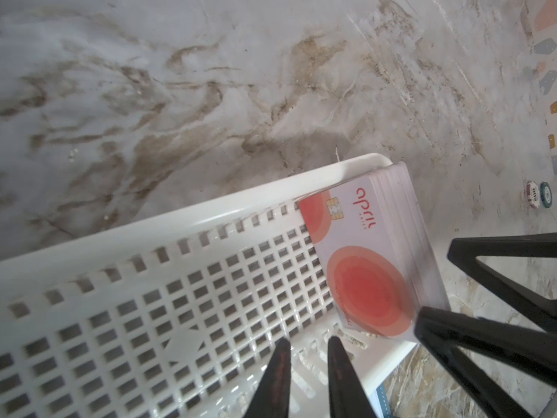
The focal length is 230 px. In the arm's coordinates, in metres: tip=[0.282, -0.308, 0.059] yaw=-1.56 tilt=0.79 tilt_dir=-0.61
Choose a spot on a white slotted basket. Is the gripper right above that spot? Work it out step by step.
White slotted basket: pixel (133, 321)
Where the gripper would land: (265, 327)
Error right in the image ≈ -0.062 m
Error up in the image ≈ 0.011 m
Image right, in the arm's axes = (cos(yaw), sin(yaw)) = (cos(-1.56), sin(-1.56)) = (0.011, -1.000)
Image up, in the arm's axes = (-sin(yaw), cos(yaw)) = (1.000, 0.011)
Move = error right * image right + error up * image up = -0.062 * (0.011, -1.000) + 0.011 * (1.000, 0.011) = (0.010, 0.062) m
Goal = tip + move = (0.282, -0.308) + (0.010, 0.062) = (0.292, -0.246) m
Distance to move = sqrt(0.010^2 + 0.062^2) = 0.063 m
Lined up (within 0.02 m)? 0.063 >= 0.02, so no
